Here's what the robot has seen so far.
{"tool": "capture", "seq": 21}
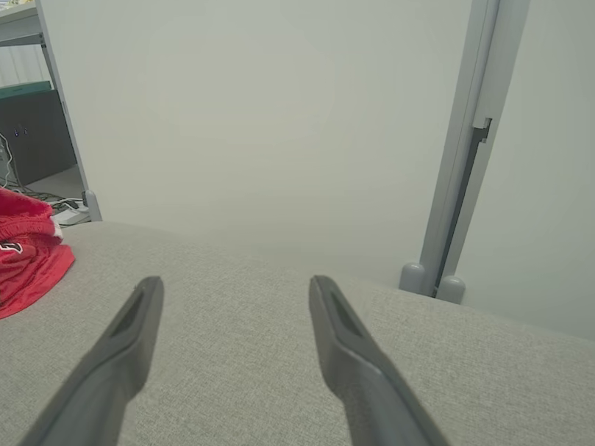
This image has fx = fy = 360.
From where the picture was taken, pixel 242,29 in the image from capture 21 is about 26.9 inches away.
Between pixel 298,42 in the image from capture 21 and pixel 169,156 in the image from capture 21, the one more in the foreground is pixel 298,42 in the image from capture 21.
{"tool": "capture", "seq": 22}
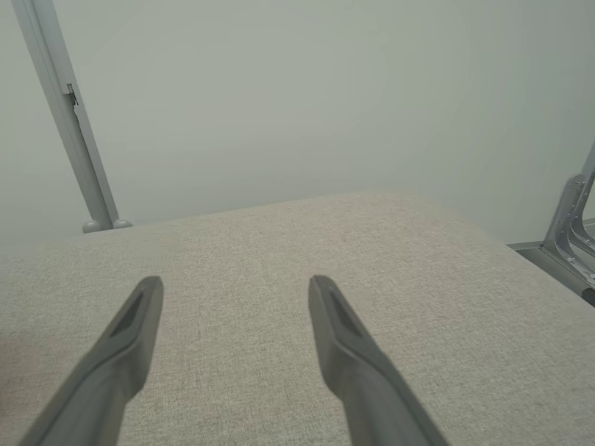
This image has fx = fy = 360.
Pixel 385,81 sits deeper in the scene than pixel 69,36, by 6.7 inches.
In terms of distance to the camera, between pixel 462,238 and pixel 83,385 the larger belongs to pixel 462,238.
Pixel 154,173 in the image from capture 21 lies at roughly 36.2 inches from the camera.
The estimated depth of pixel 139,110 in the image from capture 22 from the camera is 24.2 inches.
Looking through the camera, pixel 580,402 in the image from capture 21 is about 11.3 inches away.
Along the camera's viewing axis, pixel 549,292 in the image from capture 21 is 24.3 inches out.
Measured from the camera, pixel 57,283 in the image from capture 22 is 12.1 inches away.
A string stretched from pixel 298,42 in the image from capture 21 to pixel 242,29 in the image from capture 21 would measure 4.6 inches.
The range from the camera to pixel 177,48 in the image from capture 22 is 23.2 inches.
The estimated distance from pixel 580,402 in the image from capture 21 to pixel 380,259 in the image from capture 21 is 18.2 inches.
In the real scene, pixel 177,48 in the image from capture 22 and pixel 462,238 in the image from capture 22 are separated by 20.0 inches, point to point.
